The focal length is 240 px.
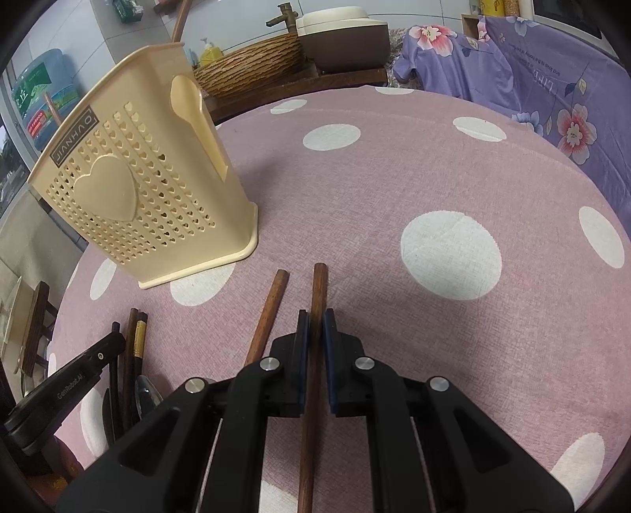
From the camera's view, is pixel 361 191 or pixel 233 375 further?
pixel 361 191

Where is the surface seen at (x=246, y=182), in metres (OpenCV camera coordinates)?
(-0.073, -0.078, 0.244)

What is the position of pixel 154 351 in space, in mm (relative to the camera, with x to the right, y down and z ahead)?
(-123, 74, 145)

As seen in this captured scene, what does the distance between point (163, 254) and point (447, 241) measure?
0.675 ft

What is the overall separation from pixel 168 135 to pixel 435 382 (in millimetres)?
154

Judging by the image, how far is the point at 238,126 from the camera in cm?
38.2

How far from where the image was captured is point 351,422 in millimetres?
96

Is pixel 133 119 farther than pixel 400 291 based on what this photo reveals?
No

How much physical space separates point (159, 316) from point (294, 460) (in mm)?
148

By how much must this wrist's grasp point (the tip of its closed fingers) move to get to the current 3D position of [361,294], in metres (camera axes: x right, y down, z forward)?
(0.026, -0.014, 0.007)

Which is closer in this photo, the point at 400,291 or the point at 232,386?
the point at 232,386

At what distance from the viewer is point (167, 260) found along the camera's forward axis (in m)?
0.167

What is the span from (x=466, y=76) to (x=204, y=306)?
2.305ft

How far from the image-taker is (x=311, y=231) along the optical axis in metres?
0.176

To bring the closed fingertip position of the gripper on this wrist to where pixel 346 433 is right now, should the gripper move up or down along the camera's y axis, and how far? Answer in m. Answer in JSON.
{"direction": "down", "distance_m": 0.049}

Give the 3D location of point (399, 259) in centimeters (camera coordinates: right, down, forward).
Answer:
(5.2, 0.3, 14.3)

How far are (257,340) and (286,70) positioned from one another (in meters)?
0.751

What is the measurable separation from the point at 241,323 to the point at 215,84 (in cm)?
72.5

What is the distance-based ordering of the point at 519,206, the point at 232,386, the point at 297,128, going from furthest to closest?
the point at 297,128 > the point at 519,206 > the point at 232,386

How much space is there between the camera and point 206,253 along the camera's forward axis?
170 millimetres

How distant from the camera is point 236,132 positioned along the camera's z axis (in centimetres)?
36.3

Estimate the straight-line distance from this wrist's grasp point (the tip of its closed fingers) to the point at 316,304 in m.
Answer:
0.010

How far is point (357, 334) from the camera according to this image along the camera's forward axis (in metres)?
0.123

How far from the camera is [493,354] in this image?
0.307ft

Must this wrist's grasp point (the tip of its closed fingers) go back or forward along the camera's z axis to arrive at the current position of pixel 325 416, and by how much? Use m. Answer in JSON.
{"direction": "back", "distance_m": 0.029}

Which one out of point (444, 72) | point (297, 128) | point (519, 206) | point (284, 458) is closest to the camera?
point (284, 458)

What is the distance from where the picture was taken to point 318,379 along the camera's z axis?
11.2 cm
